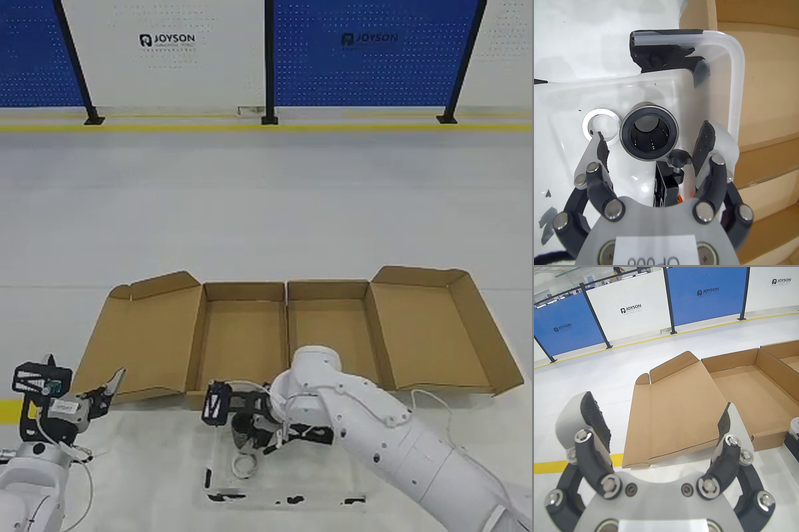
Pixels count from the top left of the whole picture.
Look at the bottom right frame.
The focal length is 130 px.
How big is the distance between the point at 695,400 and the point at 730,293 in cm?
300.4

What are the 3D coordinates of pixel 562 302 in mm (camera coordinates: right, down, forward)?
(-1849, -1728, 2076)

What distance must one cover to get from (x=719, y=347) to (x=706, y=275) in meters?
1.376

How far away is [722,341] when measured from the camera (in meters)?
2.005

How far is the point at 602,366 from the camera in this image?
6.784 ft

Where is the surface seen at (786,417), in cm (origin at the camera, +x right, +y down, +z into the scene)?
(29.6, 4.5, 32.5)

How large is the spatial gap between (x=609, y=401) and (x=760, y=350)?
139.7cm

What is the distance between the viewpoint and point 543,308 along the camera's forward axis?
6.810 ft

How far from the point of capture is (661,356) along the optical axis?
6.468 ft

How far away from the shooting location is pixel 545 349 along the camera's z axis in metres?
2.544

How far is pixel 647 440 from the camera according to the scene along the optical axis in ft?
1.109

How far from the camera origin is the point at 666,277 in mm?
2077

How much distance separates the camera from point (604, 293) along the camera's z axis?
6.916 feet

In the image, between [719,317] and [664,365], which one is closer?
[664,365]

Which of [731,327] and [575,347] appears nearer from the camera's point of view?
[731,327]

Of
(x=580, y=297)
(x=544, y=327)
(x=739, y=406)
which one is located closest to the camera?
(x=739, y=406)

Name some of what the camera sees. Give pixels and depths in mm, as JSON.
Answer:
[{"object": "brown cardboard box", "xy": [679, 416], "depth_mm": 348}]

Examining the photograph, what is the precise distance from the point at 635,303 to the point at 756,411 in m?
2.741
